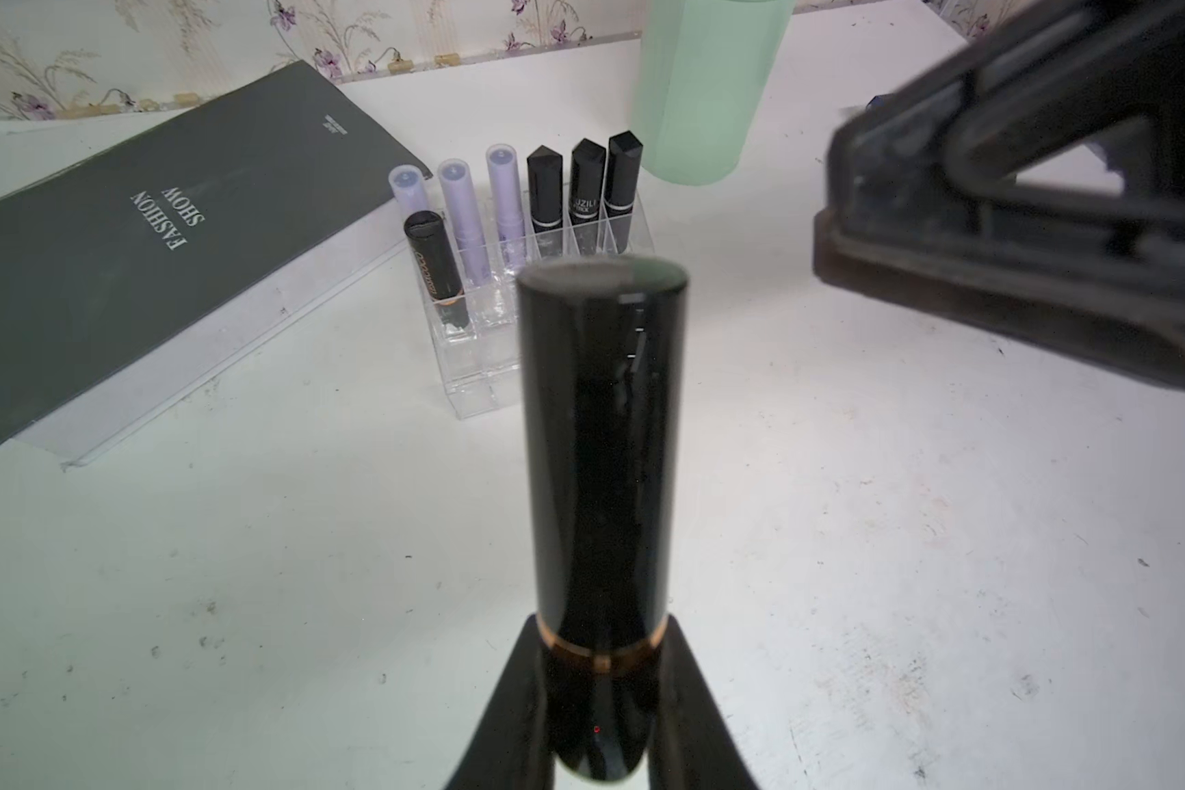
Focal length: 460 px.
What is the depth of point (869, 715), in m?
0.24
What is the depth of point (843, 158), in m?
0.06
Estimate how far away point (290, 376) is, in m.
0.30
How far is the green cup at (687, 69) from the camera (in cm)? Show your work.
Physical span ≈ 9.7 cm
Edge pixels: (639, 63), (767, 80)
Span in pixels = √((767 − 639)² + (80 − 63)²) = 129 px
Depth = focal length × physical span / span in pixels = 460 × 9.7 / 129 = 34.6 cm
